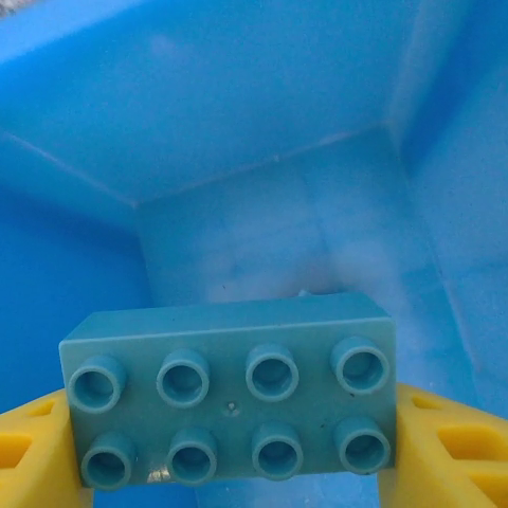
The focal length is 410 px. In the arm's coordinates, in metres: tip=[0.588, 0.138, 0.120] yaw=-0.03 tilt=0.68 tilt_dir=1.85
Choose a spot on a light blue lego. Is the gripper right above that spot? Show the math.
Light blue lego: at (227, 397)
Where the gripper would land: (232, 410)
Offset right in the picture ≈ 0.004 m
Offset up in the picture ≈ 0.005 m
Picture right, in the arm's axes = (cos(yaw), sin(yaw)) = (cos(-0.03), sin(-0.03)) = (1.000, -0.030)
Picture up, in the arm's axes = (-sin(yaw), cos(yaw)) = (0.030, 1.000)
Move = offset right × picture right + offset up × picture up = 0.004 × (1.000, -0.030) + 0.005 × (0.030, 1.000) = (0.004, 0.005) m
Goal = tip + move = (0.588, 0.138) + (0.004, 0.005) = (0.592, 0.143) m
Distance to move = √(0.004² + 0.005²) = 0.006 m
Lined up (within 0.02 m)? 0.006 < 0.02, so yes
